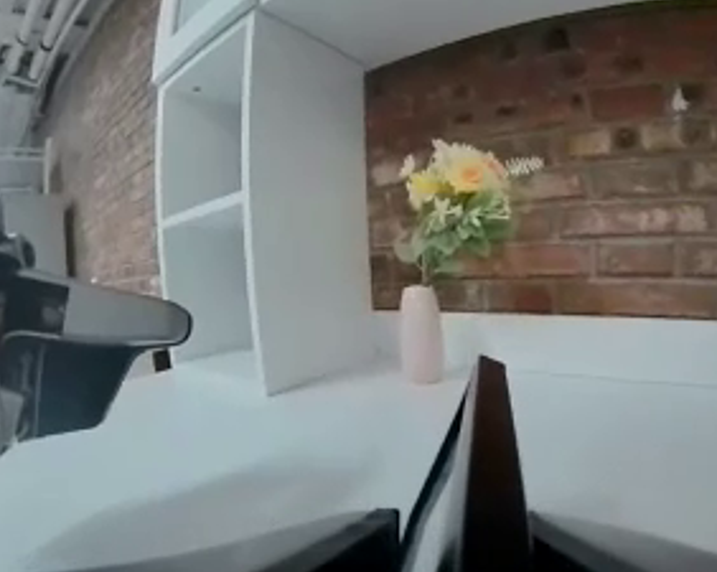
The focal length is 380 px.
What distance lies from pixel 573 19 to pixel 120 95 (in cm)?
184.8

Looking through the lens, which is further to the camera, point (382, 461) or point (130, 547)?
point (382, 461)

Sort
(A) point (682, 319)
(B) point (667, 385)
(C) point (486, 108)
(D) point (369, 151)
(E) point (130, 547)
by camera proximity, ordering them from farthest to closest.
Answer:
(D) point (369, 151) → (C) point (486, 108) → (A) point (682, 319) → (B) point (667, 385) → (E) point (130, 547)

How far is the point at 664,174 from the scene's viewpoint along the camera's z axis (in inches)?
16.10

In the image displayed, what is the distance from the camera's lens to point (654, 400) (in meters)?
0.315

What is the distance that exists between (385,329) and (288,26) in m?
0.472

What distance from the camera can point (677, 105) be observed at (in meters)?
0.387

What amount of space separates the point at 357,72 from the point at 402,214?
0.837 feet

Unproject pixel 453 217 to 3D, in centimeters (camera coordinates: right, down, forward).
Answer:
(9.7, -7.3, 38.8)

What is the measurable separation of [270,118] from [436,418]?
1.349ft

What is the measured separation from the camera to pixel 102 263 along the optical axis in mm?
1815

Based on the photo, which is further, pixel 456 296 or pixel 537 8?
pixel 456 296

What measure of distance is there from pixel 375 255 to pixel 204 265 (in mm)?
311

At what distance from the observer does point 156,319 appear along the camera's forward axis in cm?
22.1

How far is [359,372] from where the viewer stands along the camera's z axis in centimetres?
54.5

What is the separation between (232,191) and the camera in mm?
738

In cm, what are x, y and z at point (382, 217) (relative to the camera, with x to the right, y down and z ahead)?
(4.3, -12.9, 71.8)

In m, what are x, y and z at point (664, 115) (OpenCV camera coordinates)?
(0.406, -0.250, 0.400)

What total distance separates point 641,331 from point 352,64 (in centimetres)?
58.6

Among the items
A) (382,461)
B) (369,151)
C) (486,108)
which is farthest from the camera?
(369,151)

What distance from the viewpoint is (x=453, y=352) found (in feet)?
1.788

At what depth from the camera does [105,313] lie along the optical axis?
0.201 m
